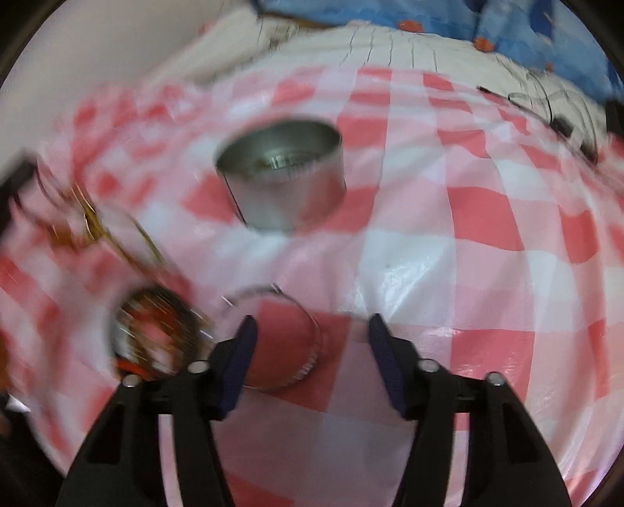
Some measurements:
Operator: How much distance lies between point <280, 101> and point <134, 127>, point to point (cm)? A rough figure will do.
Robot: It's about 33 centimetres.
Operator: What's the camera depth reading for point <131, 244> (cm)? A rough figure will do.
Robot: 18 centimetres or so.
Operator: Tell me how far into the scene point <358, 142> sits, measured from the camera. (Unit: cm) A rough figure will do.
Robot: Its depth is about 21 centimetres.
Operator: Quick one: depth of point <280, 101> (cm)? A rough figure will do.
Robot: Approximately 28 centimetres.
